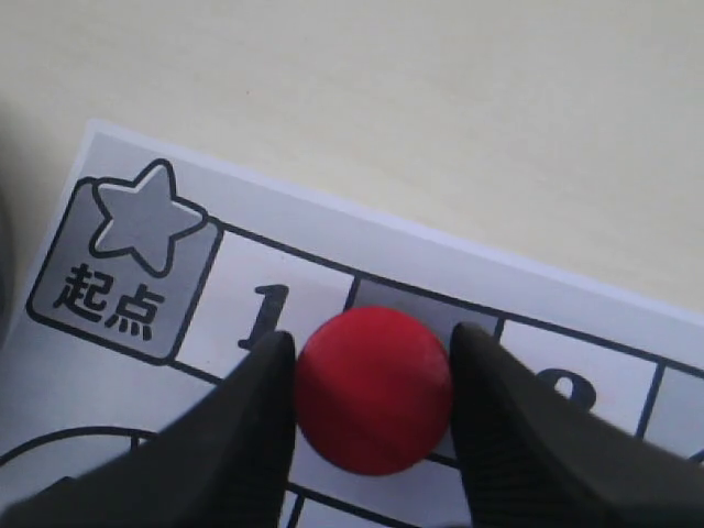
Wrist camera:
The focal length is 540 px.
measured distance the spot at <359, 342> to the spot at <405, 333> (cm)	1.0
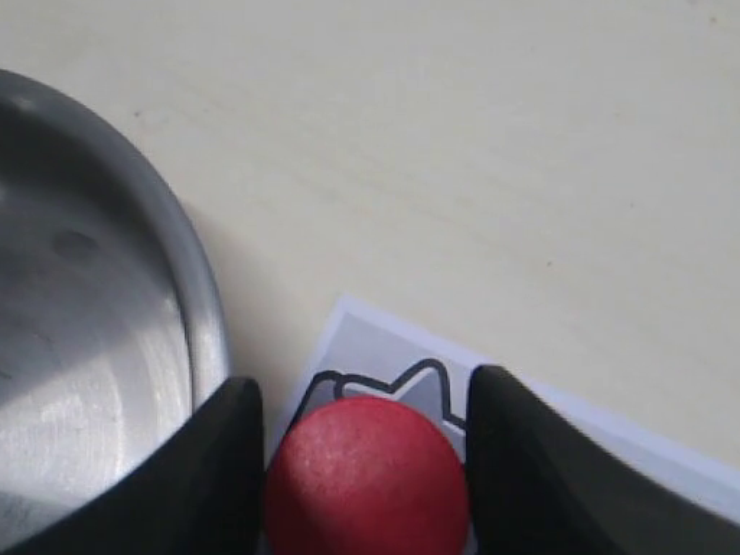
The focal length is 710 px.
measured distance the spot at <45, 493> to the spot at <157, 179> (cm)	8.2
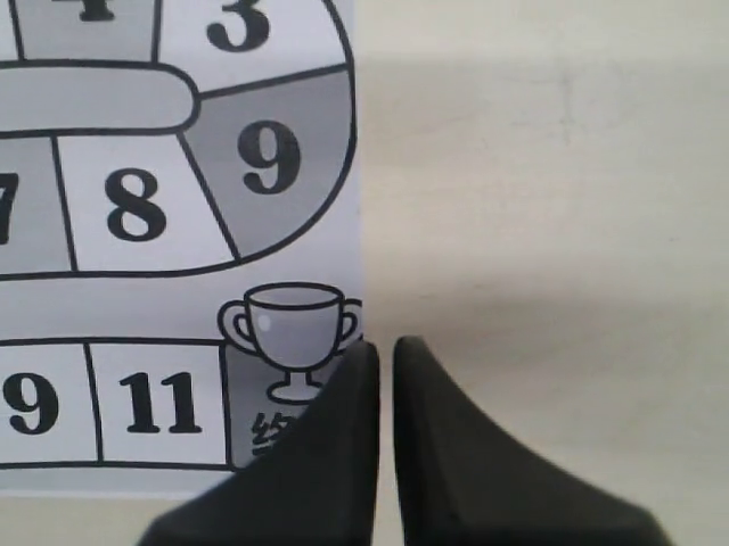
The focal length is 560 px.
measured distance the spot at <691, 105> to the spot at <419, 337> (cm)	10.7
